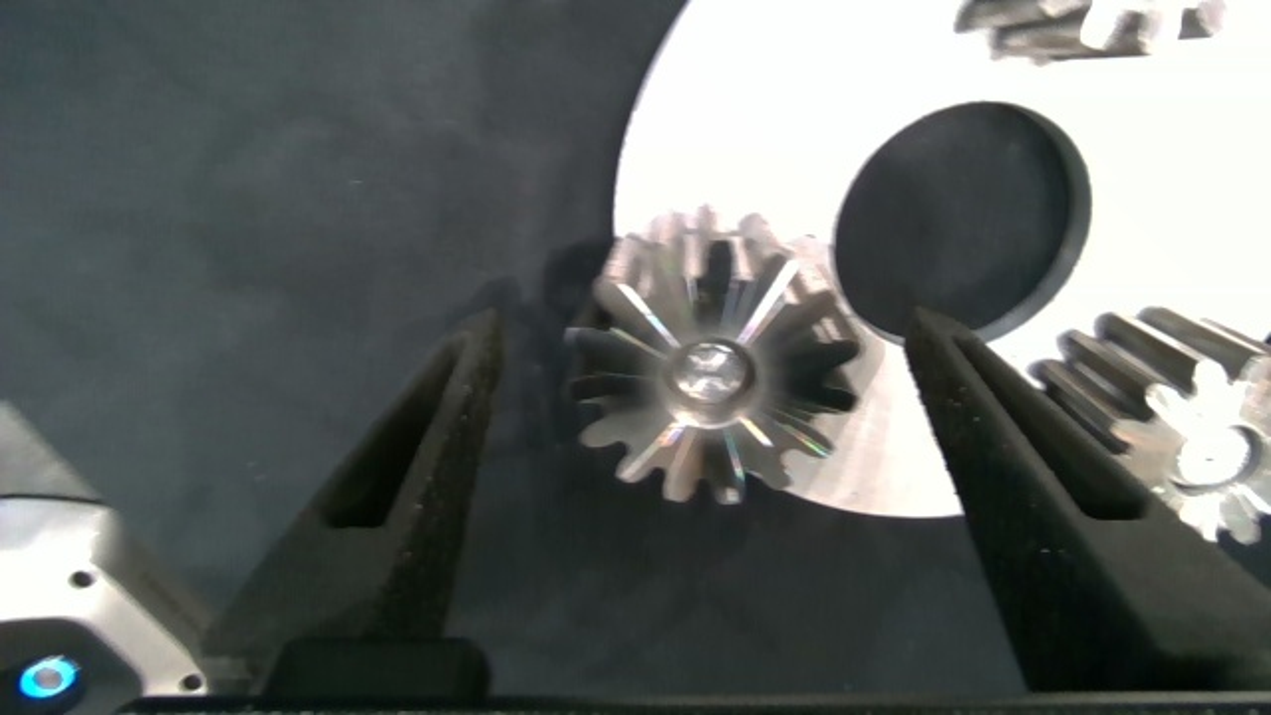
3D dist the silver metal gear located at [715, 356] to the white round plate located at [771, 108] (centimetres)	4.8
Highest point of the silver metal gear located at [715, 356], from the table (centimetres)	3.6
